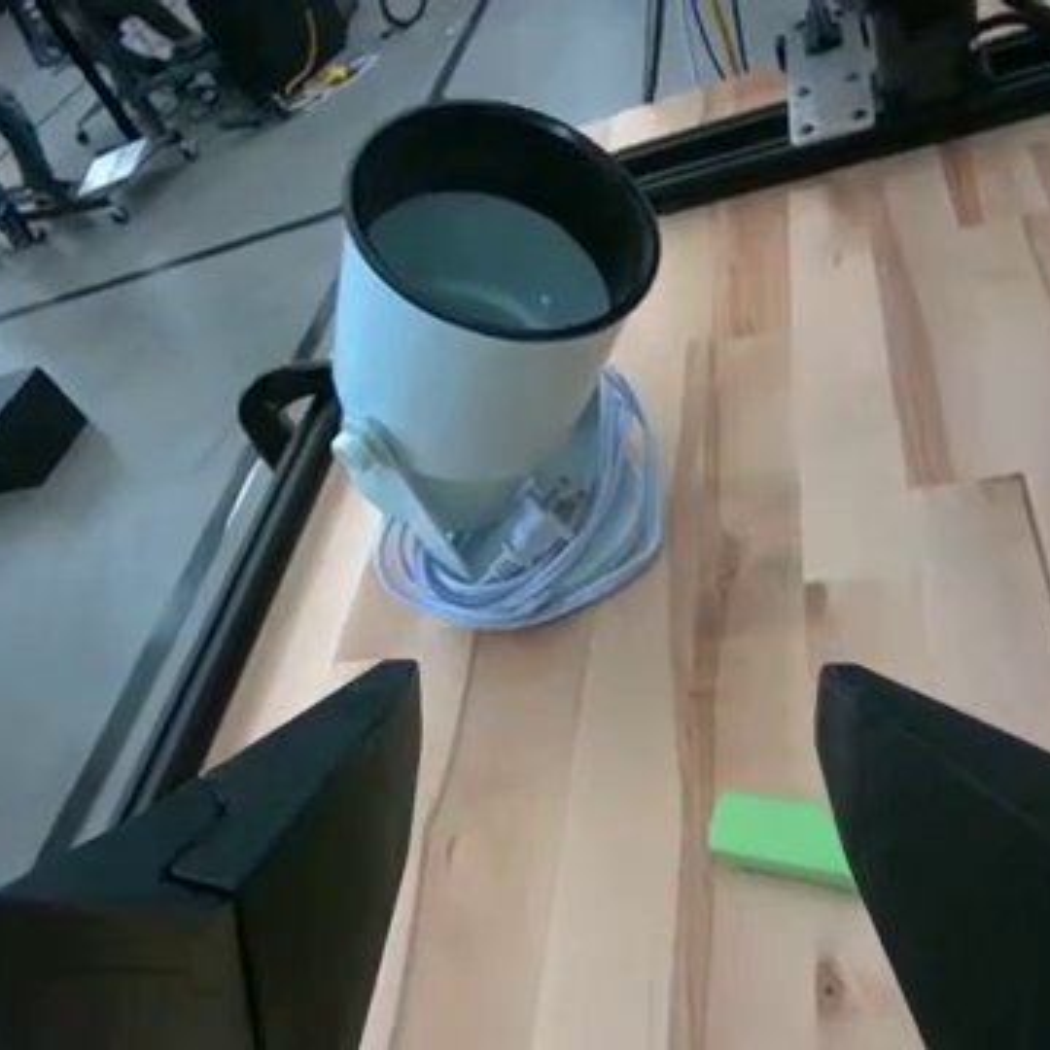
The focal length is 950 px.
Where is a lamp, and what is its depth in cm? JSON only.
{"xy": [503, 246], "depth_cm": 39.3}
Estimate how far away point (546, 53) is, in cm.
354.5
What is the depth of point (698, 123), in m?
0.68
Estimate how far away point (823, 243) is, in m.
0.53
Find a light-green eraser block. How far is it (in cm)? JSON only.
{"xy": [774, 835], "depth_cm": 30.9}
